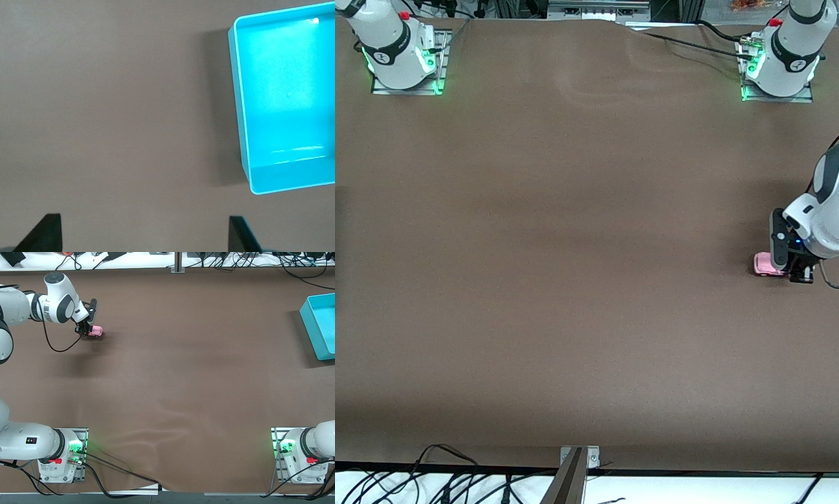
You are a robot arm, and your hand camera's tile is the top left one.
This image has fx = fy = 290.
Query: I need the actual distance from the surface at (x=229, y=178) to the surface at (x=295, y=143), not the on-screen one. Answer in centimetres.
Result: 16 centimetres
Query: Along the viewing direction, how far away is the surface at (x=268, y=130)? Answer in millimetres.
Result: 604 millimetres
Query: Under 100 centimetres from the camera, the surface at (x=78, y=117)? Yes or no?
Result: yes
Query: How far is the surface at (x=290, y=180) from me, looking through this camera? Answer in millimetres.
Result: 553 millimetres
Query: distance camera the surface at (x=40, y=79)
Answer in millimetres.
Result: 587 millimetres
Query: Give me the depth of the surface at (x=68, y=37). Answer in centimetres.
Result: 57 centimetres
